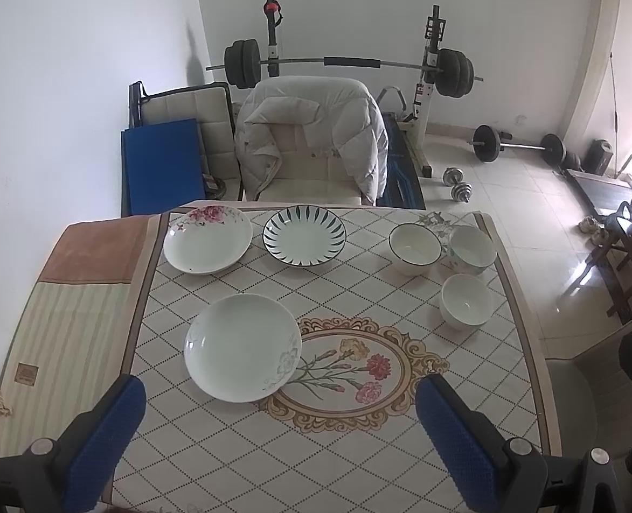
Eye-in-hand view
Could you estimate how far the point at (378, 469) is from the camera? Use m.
0.437 metres
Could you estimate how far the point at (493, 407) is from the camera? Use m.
0.495 metres
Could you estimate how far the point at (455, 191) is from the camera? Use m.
1.863 metres
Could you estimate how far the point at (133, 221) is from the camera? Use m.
0.769 metres
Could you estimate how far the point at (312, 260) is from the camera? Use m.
0.695 metres
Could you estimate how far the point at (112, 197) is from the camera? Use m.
1.018 metres
